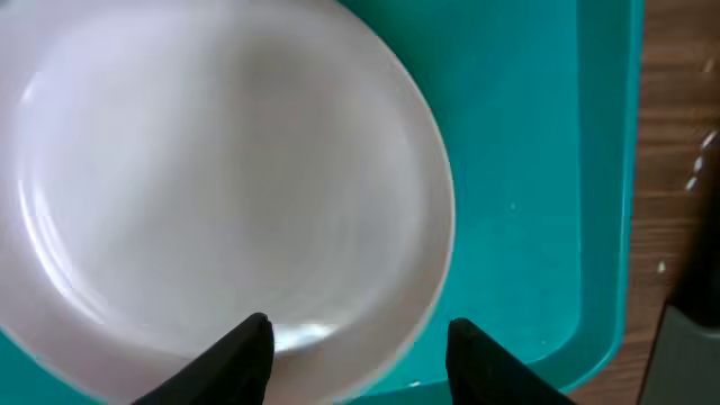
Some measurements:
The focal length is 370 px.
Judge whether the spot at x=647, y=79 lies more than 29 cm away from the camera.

no

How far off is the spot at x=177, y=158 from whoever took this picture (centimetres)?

14.8

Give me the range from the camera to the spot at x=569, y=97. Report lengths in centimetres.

14.6

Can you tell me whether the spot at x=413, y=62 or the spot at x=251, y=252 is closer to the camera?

spot at x=413, y=62

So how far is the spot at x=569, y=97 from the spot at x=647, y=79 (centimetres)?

3.1

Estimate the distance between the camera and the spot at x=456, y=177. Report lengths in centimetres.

16.2

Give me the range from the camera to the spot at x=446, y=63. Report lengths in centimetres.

14.0

